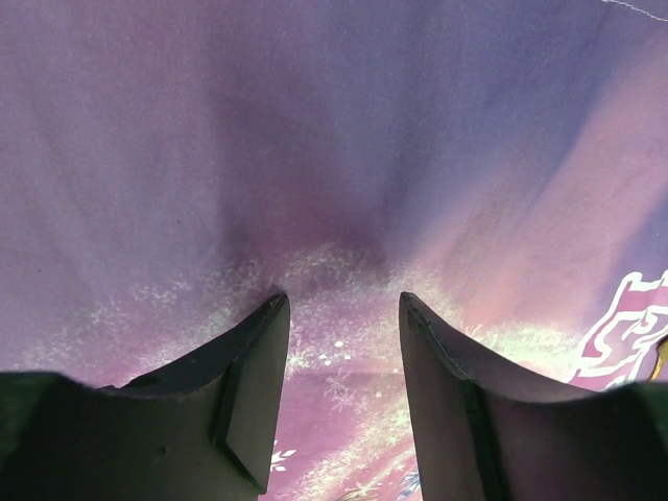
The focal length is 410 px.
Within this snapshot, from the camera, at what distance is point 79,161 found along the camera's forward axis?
0.101m

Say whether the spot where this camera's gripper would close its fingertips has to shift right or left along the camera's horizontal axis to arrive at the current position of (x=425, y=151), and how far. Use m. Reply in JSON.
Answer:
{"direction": "right", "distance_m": 0.026}

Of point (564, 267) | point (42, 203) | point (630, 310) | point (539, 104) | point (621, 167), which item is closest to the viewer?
point (42, 203)

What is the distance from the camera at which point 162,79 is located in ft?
0.315

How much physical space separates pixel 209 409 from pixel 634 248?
20.3 cm

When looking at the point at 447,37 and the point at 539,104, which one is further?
the point at 539,104

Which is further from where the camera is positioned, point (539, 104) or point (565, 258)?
point (565, 258)

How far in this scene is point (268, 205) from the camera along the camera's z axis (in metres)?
0.122

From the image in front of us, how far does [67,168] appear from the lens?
10.1cm

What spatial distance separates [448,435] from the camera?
0.256 feet

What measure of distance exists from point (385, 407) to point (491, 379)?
0.441ft

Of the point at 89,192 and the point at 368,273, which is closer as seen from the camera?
the point at 89,192

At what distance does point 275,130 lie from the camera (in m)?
0.111

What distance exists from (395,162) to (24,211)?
102 mm

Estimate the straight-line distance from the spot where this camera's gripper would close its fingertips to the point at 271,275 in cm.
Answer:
2.9

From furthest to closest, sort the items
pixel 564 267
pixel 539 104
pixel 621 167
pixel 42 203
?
pixel 564 267
pixel 621 167
pixel 539 104
pixel 42 203

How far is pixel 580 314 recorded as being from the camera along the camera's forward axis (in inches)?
8.06

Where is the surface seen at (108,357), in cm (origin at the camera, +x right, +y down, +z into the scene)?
(-7.8, 3.6, 13.5)

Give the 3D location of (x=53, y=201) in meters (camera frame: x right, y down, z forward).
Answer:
(-0.074, -0.013, 0.104)

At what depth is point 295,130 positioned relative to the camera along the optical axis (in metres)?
0.112

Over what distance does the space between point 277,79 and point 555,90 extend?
9.0cm

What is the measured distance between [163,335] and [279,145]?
2.98 inches

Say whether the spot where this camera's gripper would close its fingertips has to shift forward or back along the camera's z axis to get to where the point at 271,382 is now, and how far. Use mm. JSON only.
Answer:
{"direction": "back", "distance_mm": 32}

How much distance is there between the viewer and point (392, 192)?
13.3 cm

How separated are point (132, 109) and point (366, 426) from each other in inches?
6.76

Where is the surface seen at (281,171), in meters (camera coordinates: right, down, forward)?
(-0.017, -0.023, 0.118)

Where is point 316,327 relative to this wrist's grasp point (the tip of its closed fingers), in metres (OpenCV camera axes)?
(-0.010, 0.010, 0.006)
